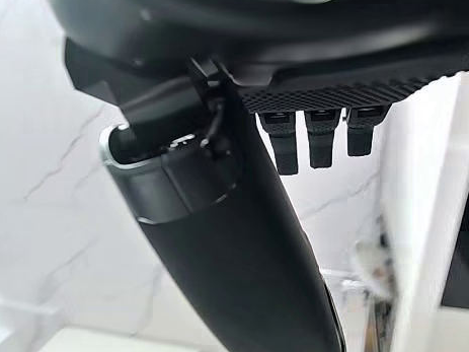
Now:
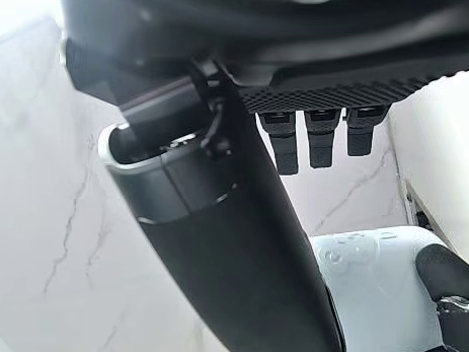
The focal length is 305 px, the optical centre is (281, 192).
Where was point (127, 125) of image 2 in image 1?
on the gripper
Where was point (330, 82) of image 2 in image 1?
on the gripper
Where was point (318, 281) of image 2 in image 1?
on the gripper
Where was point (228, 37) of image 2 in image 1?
on the gripper
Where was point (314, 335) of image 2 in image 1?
on the gripper
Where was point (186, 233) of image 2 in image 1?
on the gripper
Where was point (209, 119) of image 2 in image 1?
on the gripper
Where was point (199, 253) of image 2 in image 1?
on the gripper
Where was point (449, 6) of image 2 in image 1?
on the gripper
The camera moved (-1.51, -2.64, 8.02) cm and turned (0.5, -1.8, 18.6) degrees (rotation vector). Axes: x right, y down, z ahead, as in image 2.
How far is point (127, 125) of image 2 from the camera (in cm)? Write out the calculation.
Match in image 1: it moves with the camera, so can't triangulate
Depth by eye ≈ 6.2 cm
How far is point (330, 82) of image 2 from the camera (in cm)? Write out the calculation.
Match in image 1: it moves with the camera, so can't triangulate
Depth by eye ≈ 6.2 cm
